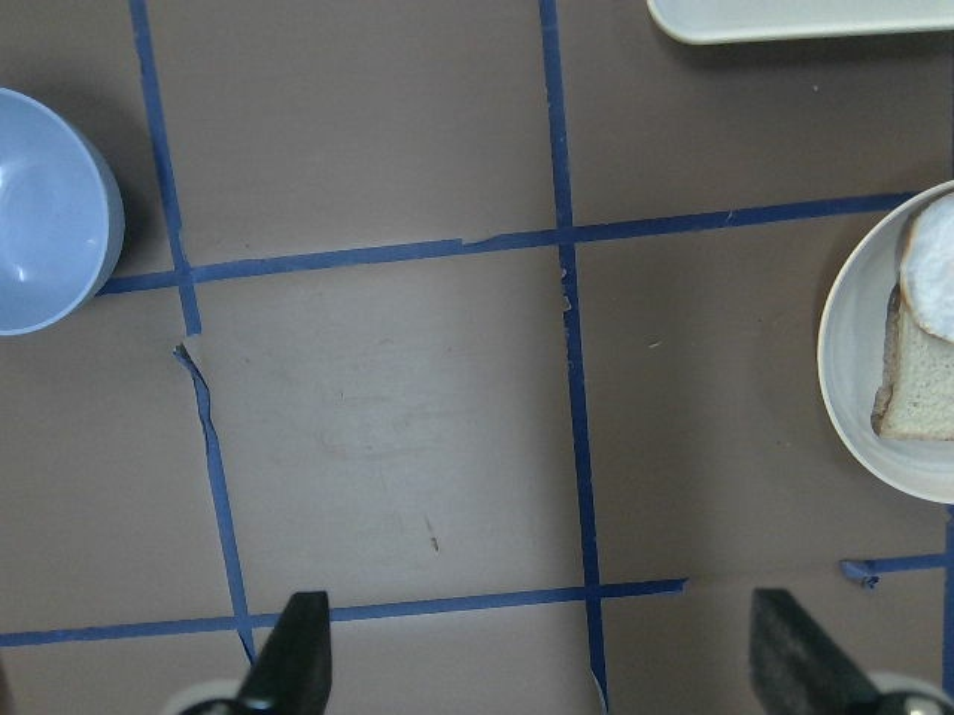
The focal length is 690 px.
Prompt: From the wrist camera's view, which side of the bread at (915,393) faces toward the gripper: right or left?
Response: Left.

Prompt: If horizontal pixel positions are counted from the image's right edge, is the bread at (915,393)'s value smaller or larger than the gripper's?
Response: Smaller.

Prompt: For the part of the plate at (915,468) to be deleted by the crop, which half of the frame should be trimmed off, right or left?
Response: Right.

